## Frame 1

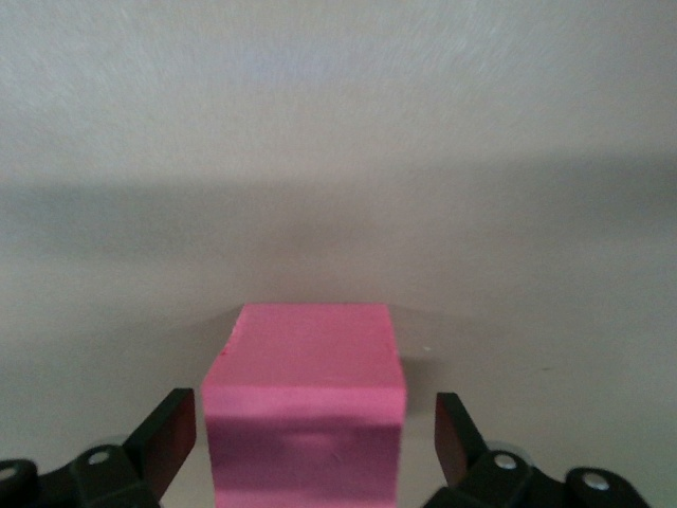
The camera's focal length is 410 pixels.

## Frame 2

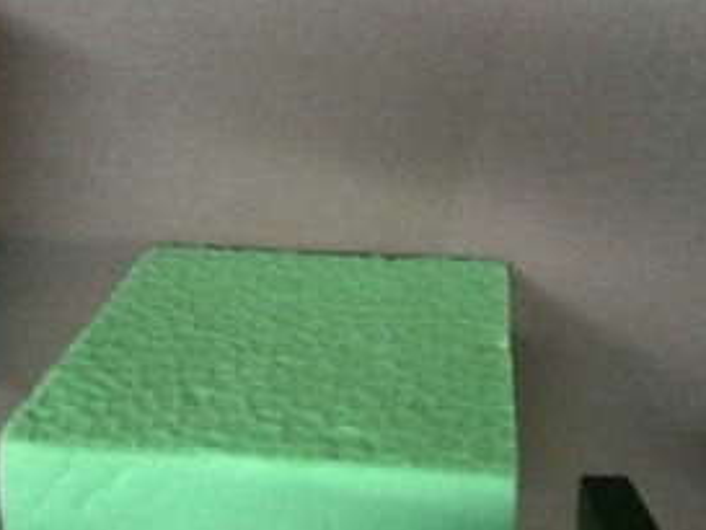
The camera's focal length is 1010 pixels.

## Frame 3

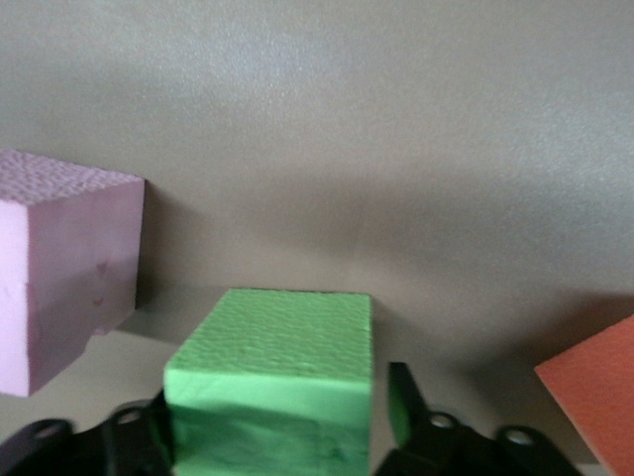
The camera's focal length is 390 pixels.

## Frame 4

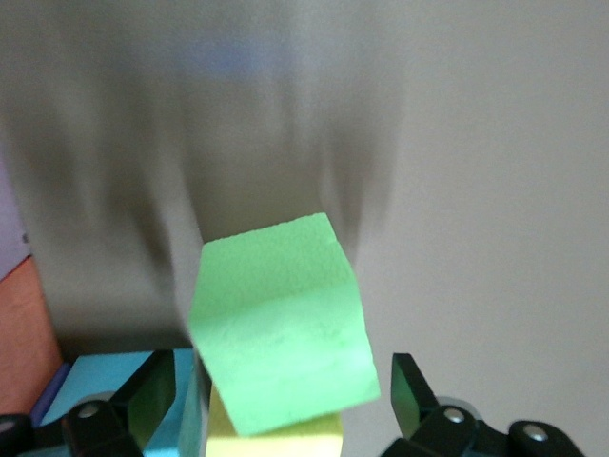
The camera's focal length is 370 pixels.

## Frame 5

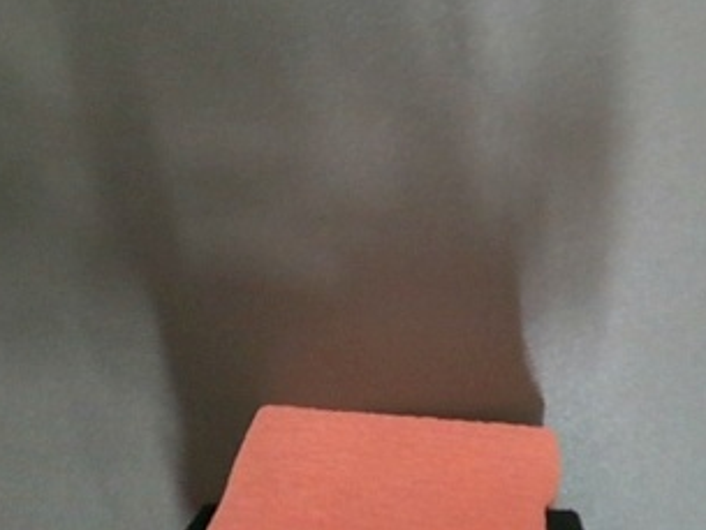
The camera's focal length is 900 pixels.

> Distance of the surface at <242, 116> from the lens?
Estimated at 6.4 inches.
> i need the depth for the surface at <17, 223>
6.8 inches or so.
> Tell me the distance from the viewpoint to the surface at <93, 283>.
Its depth is about 6.9 inches.
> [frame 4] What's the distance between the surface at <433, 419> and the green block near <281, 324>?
Just about 2.1 inches.
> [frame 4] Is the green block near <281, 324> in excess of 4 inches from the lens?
Yes.
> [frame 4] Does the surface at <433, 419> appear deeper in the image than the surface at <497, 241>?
No.
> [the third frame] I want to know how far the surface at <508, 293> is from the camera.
Its depth is about 6.2 inches.
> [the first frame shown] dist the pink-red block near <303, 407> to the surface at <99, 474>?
roughly 2.1 inches
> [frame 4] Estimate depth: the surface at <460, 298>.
8.3 inches or so.
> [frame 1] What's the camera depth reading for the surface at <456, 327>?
It's about 7.0 inches away.
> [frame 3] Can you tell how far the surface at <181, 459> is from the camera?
I'd estimate 4.7 inches.
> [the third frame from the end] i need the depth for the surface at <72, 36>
Its depth is about 5.6 inches.
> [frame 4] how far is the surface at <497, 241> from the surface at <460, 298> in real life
roughly 1.5 inches
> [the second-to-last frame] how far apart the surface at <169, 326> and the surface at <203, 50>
Roughly 5.2 inches.
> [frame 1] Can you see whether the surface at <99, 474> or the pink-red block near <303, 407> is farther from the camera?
That would be the pink-red block near <303, 407>.
